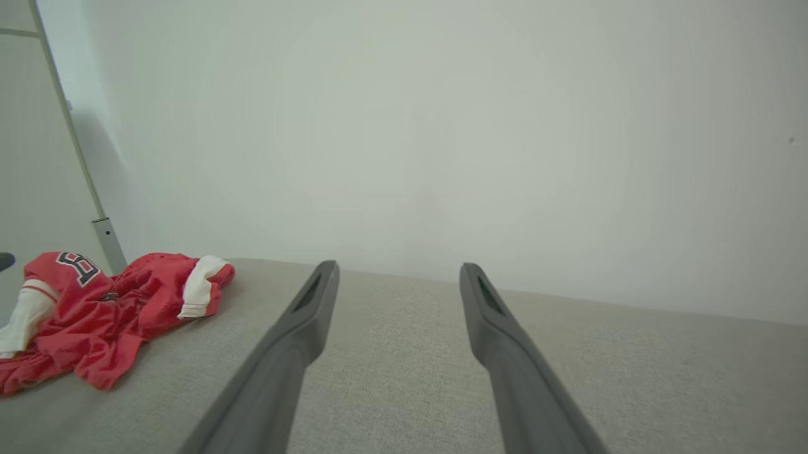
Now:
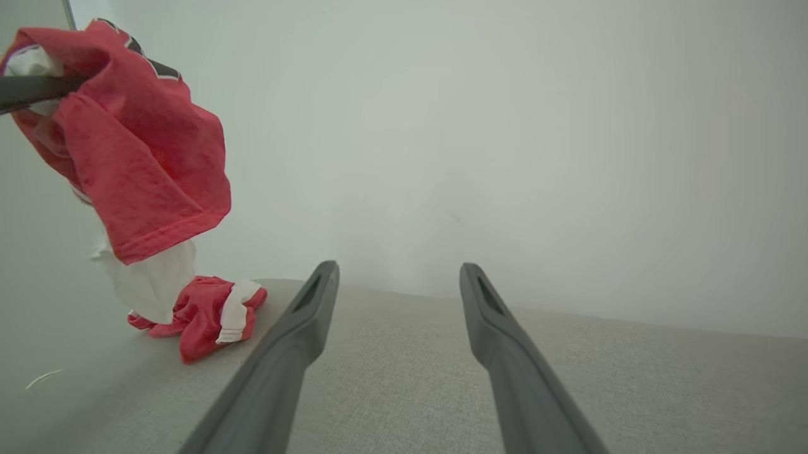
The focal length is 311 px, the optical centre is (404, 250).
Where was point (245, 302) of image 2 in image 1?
[209, 278]
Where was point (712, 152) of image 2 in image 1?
[677, 141]
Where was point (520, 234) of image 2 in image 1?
[493, 218]
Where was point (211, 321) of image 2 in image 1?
[173, 296]
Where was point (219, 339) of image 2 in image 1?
[182, 314]
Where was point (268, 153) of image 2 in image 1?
[240, 128]
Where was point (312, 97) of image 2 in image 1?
[286, 70]
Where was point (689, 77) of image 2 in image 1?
[659, 66]
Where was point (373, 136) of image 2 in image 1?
[349, 114]
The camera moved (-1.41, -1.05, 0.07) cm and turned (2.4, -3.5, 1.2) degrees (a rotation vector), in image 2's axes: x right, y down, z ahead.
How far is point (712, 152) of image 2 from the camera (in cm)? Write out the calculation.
In image 1: (677, 141)
Lens distortion: too large to triangulate
Depth by eye ~ 42.8 cm
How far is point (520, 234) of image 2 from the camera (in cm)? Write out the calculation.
In image 1: (493, 218)
Lens distortion: small
Corrected for the turn = (493, 218) rotated by (-2.4, 3.5, -1.2) degrees = (513, 229)
Disparity in x = 513 - 520 = -7 px, too small to triangulate
Depth by eye ~ 57.9 cm
